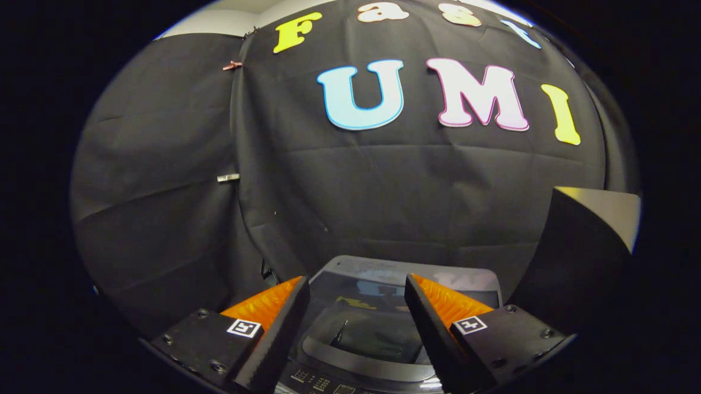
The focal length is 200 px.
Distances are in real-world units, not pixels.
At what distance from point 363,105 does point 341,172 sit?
0.797 feet

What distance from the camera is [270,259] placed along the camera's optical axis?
0.782m

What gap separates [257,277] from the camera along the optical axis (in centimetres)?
86.4

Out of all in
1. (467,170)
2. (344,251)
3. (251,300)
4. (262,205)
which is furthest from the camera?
(262,205)

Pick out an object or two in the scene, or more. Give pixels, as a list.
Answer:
- lid (365, 331)

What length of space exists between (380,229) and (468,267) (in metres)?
0.317

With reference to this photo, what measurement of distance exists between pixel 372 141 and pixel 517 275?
70.1 cm

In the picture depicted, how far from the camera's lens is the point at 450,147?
1.529ft

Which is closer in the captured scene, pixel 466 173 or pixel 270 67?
pixel 466 173

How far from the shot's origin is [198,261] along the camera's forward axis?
647 mm

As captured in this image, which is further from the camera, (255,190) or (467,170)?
(255,190)

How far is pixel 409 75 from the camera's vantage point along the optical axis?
456 mm

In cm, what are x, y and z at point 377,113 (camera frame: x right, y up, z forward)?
(7.6, 27.6, 51.7)

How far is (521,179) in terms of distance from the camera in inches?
15.76

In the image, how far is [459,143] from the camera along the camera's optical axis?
455 mm

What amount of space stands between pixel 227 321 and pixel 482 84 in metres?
0.705

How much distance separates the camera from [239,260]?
2.665ft

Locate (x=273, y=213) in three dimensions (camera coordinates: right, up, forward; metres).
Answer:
(-0.303, -0.071, 0.736)
